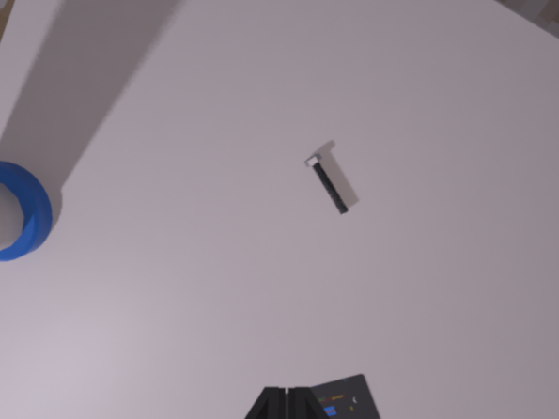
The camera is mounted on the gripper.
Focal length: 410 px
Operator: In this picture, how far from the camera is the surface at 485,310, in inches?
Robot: 13.6 in
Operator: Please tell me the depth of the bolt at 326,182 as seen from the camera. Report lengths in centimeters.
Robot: 32.9 cm
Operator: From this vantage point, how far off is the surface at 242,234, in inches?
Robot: 14.1 in
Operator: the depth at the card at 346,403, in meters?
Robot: 0.380 m
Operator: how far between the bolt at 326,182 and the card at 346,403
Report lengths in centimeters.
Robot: 20.8 cm
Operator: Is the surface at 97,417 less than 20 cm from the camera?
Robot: no
